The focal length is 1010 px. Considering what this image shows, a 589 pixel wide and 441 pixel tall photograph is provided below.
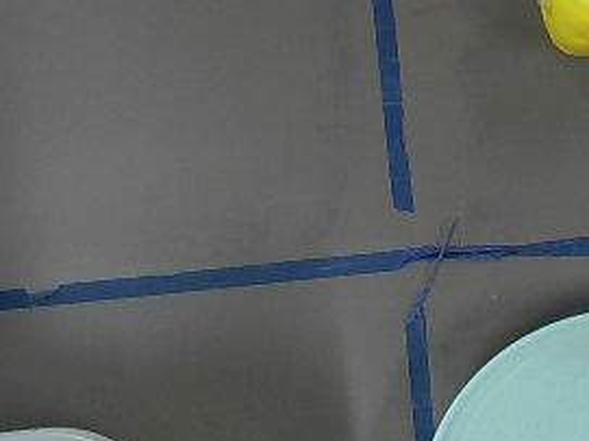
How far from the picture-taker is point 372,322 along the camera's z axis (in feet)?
1.654

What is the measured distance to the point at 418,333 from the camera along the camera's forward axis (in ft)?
1.651

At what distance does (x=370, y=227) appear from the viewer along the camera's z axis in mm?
500

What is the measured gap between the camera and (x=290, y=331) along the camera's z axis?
507mm

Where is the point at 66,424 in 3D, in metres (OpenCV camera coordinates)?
(-0.115, 0.103, 0.517)

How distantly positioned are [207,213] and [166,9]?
0.333ft

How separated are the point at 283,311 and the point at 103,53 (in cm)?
15.5

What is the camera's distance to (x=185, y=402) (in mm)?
512

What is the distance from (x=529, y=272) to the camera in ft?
1.632

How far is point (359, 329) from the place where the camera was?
50.5 cm

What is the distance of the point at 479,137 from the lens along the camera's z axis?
49.3 cm

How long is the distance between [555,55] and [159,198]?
0.678ft

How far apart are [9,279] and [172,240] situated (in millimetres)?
84

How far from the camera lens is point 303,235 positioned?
0.502m

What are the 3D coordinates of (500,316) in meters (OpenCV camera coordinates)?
(0.103, 0.048, 0.500)

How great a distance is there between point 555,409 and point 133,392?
0.211 metres

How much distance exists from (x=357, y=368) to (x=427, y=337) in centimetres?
3.8

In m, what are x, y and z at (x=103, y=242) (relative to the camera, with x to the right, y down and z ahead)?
(-0.095, 0.011, 0.508)
